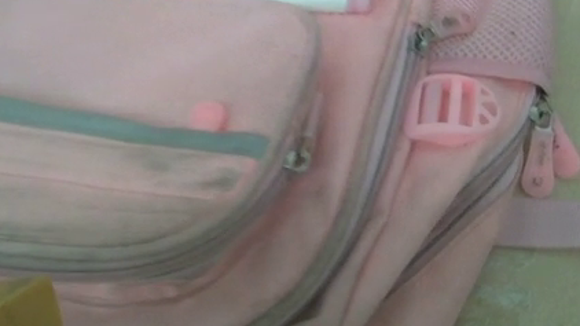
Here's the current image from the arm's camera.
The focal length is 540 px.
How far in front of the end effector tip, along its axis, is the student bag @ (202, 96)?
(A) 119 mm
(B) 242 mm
(A) 119 mm
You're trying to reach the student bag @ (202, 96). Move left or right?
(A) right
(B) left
(B) left
